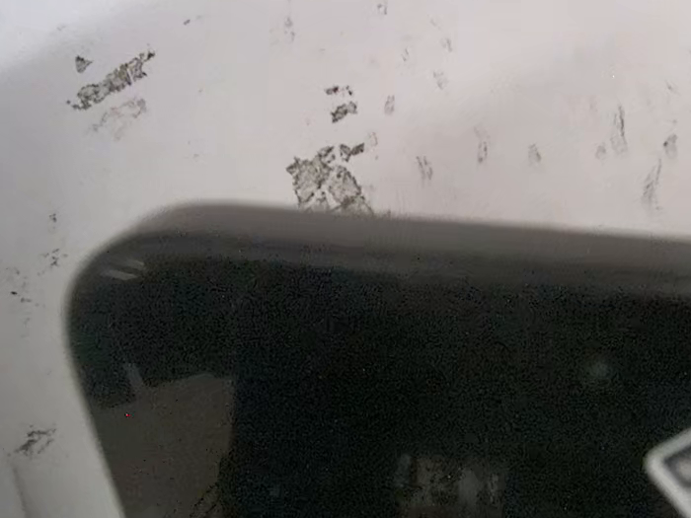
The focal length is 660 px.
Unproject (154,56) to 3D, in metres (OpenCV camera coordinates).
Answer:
(-0.060, -0.061, 0.253)

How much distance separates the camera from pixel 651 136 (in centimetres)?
18.8

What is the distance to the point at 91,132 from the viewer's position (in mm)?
249

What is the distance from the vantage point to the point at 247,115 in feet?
0.765

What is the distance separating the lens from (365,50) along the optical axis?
0.229 m

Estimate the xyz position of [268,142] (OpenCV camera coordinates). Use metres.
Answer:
(-0.021, -0.033, 0.227)

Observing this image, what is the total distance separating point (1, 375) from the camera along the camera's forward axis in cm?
22.5

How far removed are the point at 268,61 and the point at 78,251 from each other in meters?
0.082

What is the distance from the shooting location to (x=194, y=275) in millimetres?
53

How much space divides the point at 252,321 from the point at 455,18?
0.630 feet

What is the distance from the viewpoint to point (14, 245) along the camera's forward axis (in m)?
0.241

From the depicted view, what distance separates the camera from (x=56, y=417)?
21.4 cm

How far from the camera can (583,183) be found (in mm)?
190

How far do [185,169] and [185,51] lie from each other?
0.041 metres

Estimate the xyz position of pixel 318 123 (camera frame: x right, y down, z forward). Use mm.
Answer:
(-6, -38, 224)
